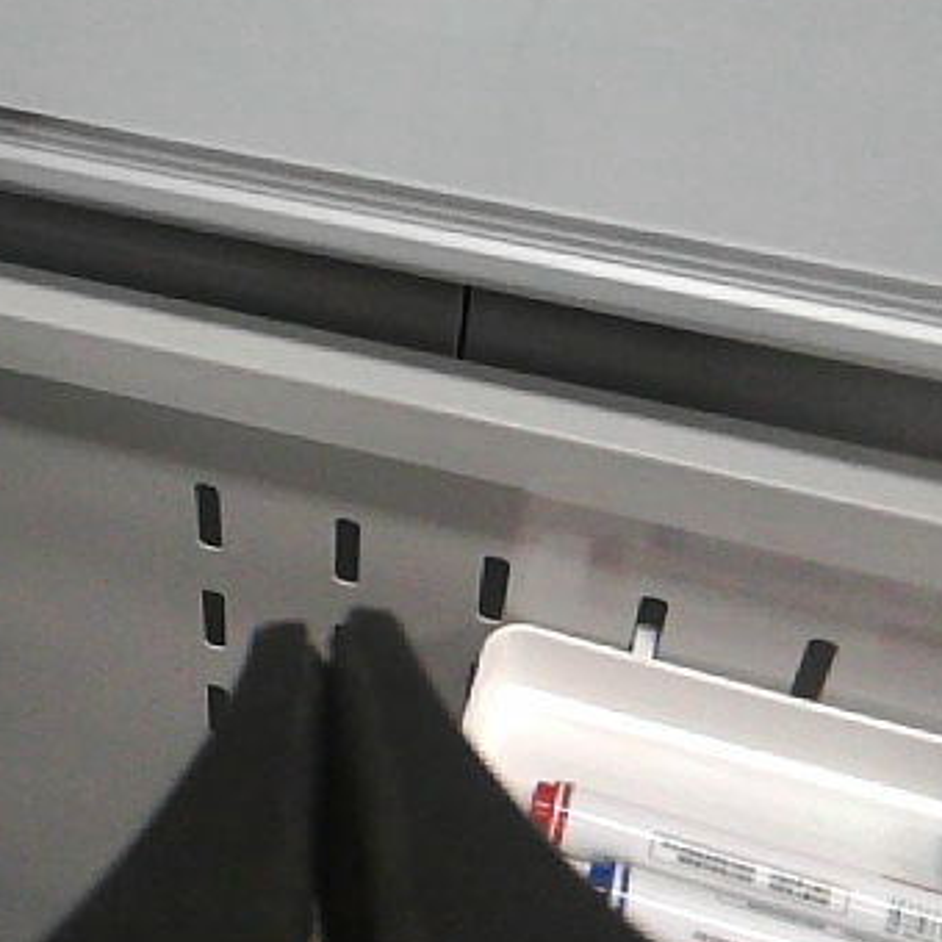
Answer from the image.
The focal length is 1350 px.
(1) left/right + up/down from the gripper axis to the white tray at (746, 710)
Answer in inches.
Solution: right by 4, down by 5
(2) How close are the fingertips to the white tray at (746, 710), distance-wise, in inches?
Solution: 10
